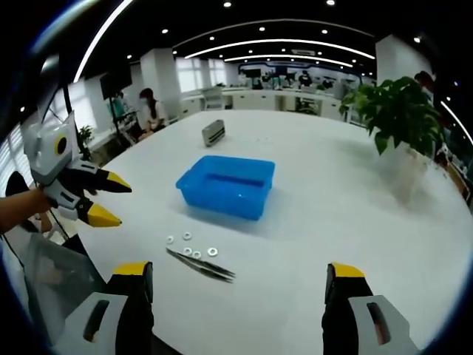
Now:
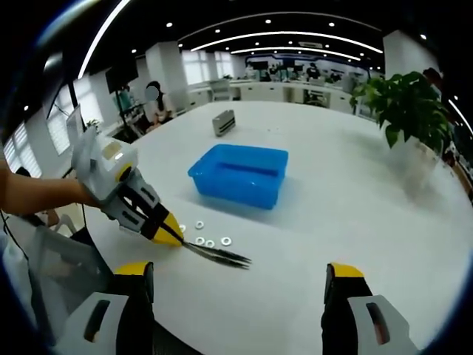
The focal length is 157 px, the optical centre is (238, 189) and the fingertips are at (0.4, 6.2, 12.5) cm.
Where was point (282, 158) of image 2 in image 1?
[269, 169]
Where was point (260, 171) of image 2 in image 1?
[247, 182]
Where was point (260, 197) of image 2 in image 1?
[246, 208]
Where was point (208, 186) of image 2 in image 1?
[196, 197]
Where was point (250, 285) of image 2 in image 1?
[237, 296]
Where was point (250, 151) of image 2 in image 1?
[238, 162]
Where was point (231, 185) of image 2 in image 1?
[217, 197]
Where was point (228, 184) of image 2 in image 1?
[214, 196]
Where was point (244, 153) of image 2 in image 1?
[232, 164]
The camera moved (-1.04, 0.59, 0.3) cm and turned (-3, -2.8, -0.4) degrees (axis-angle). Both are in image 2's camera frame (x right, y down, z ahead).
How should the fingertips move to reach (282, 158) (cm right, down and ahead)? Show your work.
Same point in image 1: (269, 169)
Lens distortion: small
With the camera's turn undone = (269, 169) rotated by (3, 2.8, 0.4) degrees = (278, 161)
Parallax in x = 278 - 282 = -4 px, too small to triangulate
Depth ≈ 30.5 cm
Right of the camera ≈ 9.0 cm
Down from the camera ≈ -6.2 cm
From the fingertips = (right, down, depth) - fingertips = (9.0, -6.2, 30.5) - (0.4, 6.2, 12.5) = (8.6, -12.4, 18.0) cm
Between the fingers? no
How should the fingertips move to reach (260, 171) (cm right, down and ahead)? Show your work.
Same point in image 1: (247, 182)
Lens distortion: small
With the camera's turn undone = (247, 182) rotated by (3, 2.8, 0.4) degrees = (255, 174)
Parallax in x = 255 - 260 = -5 px, too small to triangulate
Depth ≈ 34.1 cm
Right of the camera = (x - centre x) × depth / focal length = (260 - 238) × 34.1 / 157 = 4.8 cm
Down from the camera = (y - centre y) × depth / focal length = (171 - 189) × 34.1 / 157 = -3.9 cm
From the fingertips = (right, down, depth) - fingertips = (4.8, -3.9, 34.1) - (0.4, 6.2, 12.5) = (4.4, -10.1, 21.6) cm
Between the fingers? no
